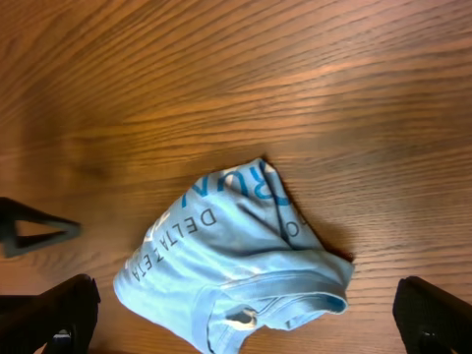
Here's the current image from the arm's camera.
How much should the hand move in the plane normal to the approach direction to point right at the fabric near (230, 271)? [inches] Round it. left 1 inch and down 5 inches
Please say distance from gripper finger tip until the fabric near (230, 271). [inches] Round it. approximately 8 inches
